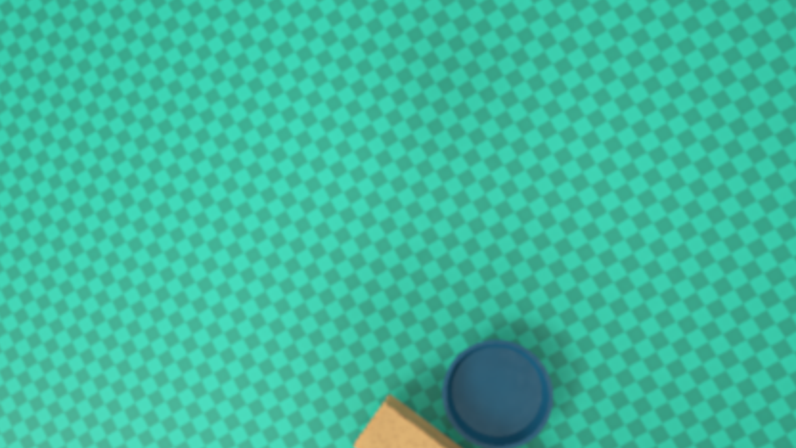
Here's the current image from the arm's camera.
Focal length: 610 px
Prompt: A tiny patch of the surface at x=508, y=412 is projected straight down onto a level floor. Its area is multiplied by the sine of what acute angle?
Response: 90 degrees

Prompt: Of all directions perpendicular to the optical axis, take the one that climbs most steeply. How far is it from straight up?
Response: 83 degrees

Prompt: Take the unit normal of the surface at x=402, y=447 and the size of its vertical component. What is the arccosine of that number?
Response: 0 degrees

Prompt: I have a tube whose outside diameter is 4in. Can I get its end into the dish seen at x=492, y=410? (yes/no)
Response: no

